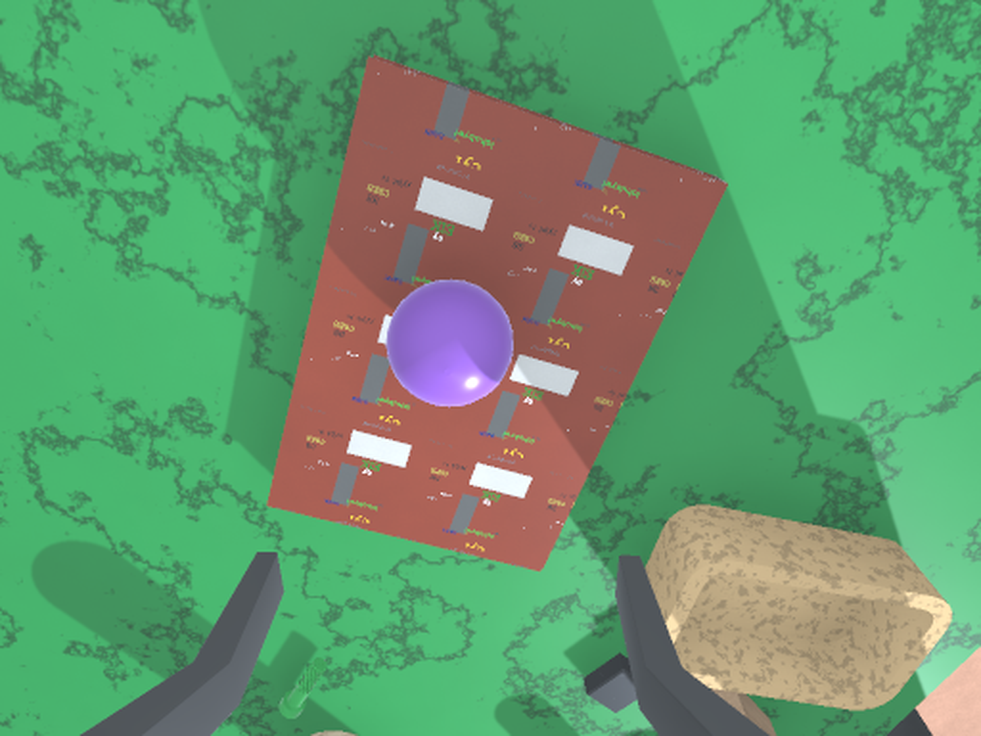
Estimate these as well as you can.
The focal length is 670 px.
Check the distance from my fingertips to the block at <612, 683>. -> 24.1 centimetres
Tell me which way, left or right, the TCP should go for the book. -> Right
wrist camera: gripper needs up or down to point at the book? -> Up
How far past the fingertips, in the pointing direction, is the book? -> 12.1 centimetres
